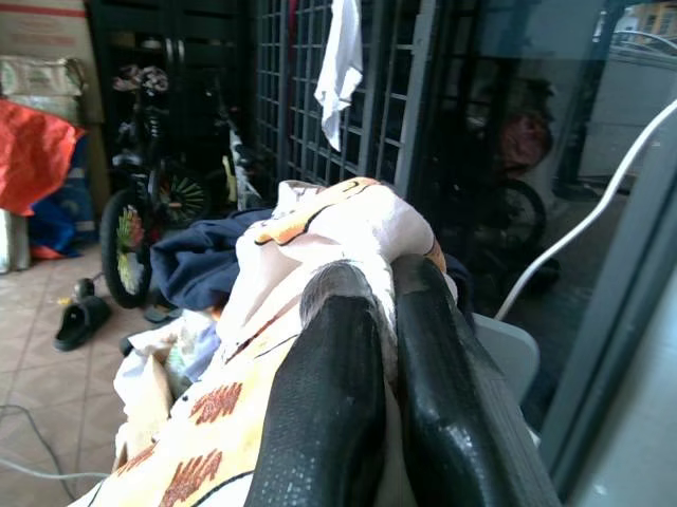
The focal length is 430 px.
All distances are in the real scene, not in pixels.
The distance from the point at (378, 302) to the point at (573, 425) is 90 cm.
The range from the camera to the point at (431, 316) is 7 cm.
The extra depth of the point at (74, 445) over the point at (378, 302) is 95 cm.
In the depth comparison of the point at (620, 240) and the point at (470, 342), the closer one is the point at (470, 342).
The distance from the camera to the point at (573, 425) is 80 cm.
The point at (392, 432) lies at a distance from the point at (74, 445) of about 124 cm.
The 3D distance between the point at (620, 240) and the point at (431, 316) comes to 76 cm.
